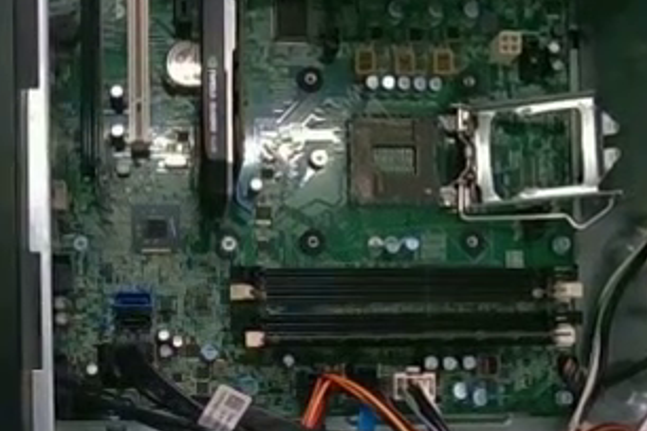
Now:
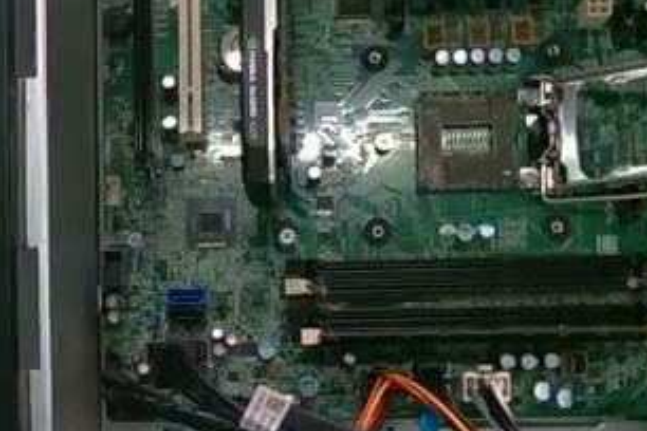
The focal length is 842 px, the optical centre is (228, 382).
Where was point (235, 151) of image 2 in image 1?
[180, 160]
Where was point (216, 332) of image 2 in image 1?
[162, 334]
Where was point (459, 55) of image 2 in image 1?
[388, 81]
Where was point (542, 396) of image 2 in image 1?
[460, 394]
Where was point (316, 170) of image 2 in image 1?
[257, 181]
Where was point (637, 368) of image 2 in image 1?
[540, 370]
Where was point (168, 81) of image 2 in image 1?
[115, 90]
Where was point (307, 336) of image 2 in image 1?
[251, 339]
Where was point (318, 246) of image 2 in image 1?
[257, 253]
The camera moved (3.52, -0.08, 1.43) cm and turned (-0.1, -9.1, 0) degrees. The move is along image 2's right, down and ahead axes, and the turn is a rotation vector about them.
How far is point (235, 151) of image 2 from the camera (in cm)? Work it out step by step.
Same point in image 1: (180, 160)
Lens distortion: small
Without the rotation = (180, 160) rotated by (0.1, 9.1, 0) degrees = (314, 158)
Shift in x = 314 - 235 = 79 px
Pixels from centre = 314 - 228 = 86 px
Depth = (focal length · move right - pixels from centre · move ahead) / shift = (842 · 3.52 - 86 · 1.43) / 79 = (2963.84 - 122.98) / 79 = 2840.86 / 79 = 36.0 cm
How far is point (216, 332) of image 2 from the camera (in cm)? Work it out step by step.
Same point in image 1: (162, 334)
Lens distortion: small
Without the rotation = (162, 334) rotated by (0.1, 9.1, 0) degrees = (296, 333)
Shift in x = 296 - 216 = 80 px
Pixels from centre = 296 - 228 = 68 px
Depth = (focal length · move right - pixels from centre · move ahead) / shift = (842 · 3.52 - 68 · 1.43) / 80 = (2963.84 - 97.24) / 80 = 2866.6 / 80 = 35.8 cm
